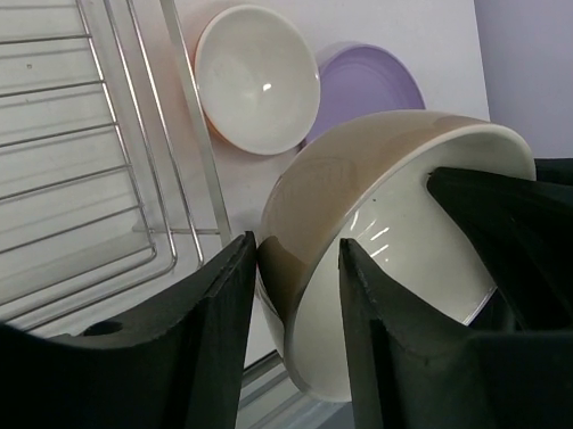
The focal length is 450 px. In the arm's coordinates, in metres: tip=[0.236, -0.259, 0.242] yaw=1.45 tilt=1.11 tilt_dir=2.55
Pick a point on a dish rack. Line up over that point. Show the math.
Dish rack: at (79, 211)
Where the gripper would land: (89, 224)
Offset right in the picture ≈ -0.007 m
Offset up in the picture ≈ 0.009 m
Picture right, in the arm's axes = (cos(yaw), sin(yaw)) = (cos(1.45), sin(1.45)) = (0.121, 0.993)
Picture up, in the arm's axes = (-sin(yaw), cos(yaw)) = (-0.993, 0.121)
Move = offset right × picture right + offset up × picture up = -0.007 × (0.121, 0.993) + 0.009 × (-0.993, 0.121) = (-0.010, -0.006) m
New position = tip + move = (0.236, -0.259) + (-0.010, -0.006) = (0.226, -0.265) m
Distance to move = √((-0.010)² + (-0.006)²) = 0.012 m
Already lined up (within 0.02 m)? 0.012 < 0.02, so yes
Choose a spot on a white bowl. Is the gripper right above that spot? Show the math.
White bowl: at (255, 68)
Where the gripper would land: (89, 224)
Offset right in the picture ≈ 0.131 m
Offset up in the picture ≈ 0.140 m
Picture right, in the arm's axes = (cos(yaw), sin(yaw)) = (cos(1.45), sin(1.45)) = (0.121, 0.993)
Picture up, in the arm's axes = (-sin(yaw), cos(yaw)) = (-0.993, 0.121)
Move = offset right × picture right + offset up × picture up = 0.131 × (0.121, 0.993) + 0.140 × (-0.993, 0.121) = (-0.123, 0.147) m
New position = tip + move = (0.236, -0.259) + (-0.123, 0.147) = (0.113, -0.112) m
Distance to move = √((-0.123)² + 0.147²) = 0.192 m
Lined up (within 0.02 m)? 0.192 ≥ 0.02, so no
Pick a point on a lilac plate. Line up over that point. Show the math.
Lilac plate: at (365, 81)
Where the gripper would land: (89, 224)
Offset right in the picture ≈ 0.277 m
Offset up in the picture ≈ 0.159 m
Picture right, in the arm's axes = (cos(yaw), sin(yaw)) = (cos(1.45), sin(1.45)) = (0.121, 0.993)
Picture up, in the arm's axes = (-sin(yaw), cos(yaw)) = (-0.993, 0.121)
Move = offset right × picture right + offset up × picture up = 0.277 × (0.121, 0.993) + 0.159 × (-0.993, 0.121) = (-0.124, 0.294) m
New position = tip + move = (0.236, -0.259) + (-0.124, 0.294) = (0.112, 0.035) m
Distance to move = √((-0.124)² + 0.294²) = 0.319 m
Already lined up (within 0.02 m)? 0.319 ≥ 0.02, so no
